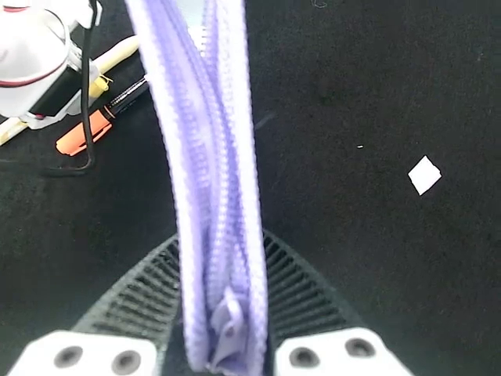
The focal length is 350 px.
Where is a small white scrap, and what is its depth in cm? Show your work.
Position in the image: (424, 173)
Opposite edges: (413, 185), (434, 164)
Span in pixels = √((434 − 413)² + (185 − 164)²) = 30 px
Physical span ≈ 2.3 cm
Depth = focal length × physical span ÷ span in pixels = 350 × 2.3 ÷ 30 = 26.8 cm
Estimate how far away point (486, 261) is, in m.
0.28
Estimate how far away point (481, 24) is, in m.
0.27
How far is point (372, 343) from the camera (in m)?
0.08
